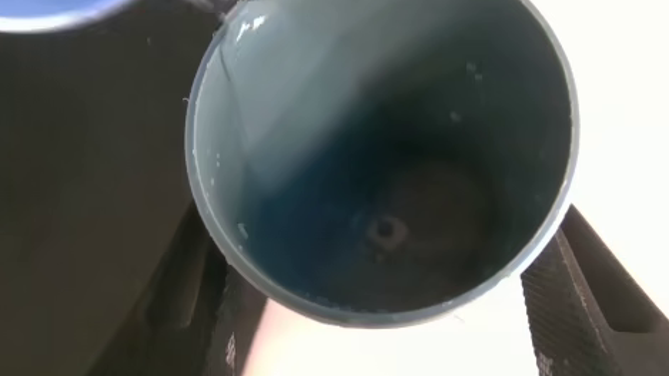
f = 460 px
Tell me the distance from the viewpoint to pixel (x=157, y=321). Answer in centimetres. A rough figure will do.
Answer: Approx. 8 cm
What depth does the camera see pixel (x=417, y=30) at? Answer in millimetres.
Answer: Approx. 102 mm
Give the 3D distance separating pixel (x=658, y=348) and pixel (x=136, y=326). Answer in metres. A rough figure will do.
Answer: Approx. 0.09 m
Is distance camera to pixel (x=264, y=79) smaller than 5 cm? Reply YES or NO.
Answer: NO
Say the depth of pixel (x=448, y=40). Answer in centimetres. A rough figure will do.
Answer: Approx. 10 cm
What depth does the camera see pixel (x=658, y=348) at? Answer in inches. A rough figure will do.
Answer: Approx. 3 in
